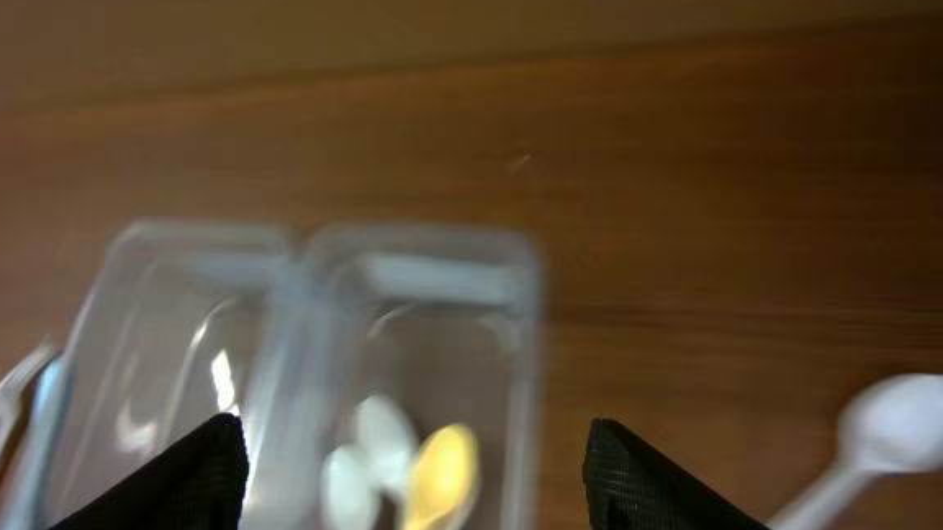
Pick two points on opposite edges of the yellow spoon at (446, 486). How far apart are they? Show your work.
Actual size ≈ 3.5 cm
Edges: (411, 479), (470, 492)
Apparent size = √((470 - 411)² + (492 - 479)²) = 60 px
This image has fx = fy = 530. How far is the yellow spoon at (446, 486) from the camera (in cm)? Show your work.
Depth = focal length · actual size / apparent size = 530 · 3.5 / 60 = 30.9 cm
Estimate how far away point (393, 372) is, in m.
0.360
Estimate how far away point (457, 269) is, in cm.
32.5
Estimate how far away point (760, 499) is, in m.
0.287
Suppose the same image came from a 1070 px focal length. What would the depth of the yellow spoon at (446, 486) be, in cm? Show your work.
Depth = focal length · actual size / apparent size = 1070 · 3.5 / 60 = 62.4 cm
